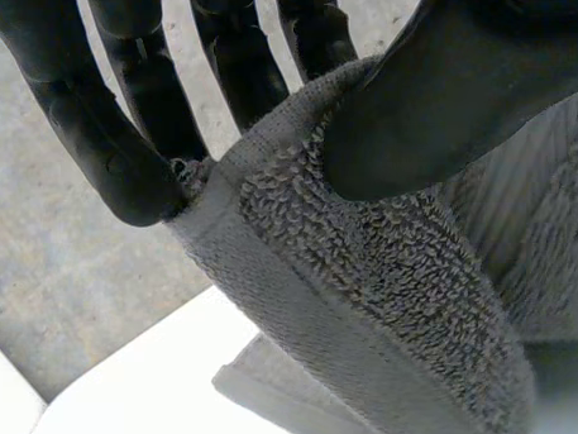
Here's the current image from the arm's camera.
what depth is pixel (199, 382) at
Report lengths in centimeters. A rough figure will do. Pixel (199, 382) sits about 41 cm away.
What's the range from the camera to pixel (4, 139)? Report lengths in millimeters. The depth is 624 mm.
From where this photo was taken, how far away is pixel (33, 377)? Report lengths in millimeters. The depth is 661 mm.
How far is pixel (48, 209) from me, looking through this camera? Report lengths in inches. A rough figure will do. About 25 in from the camera.
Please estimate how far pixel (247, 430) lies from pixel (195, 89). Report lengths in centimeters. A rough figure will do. About 48 cm.
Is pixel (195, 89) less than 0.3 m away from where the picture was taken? nope
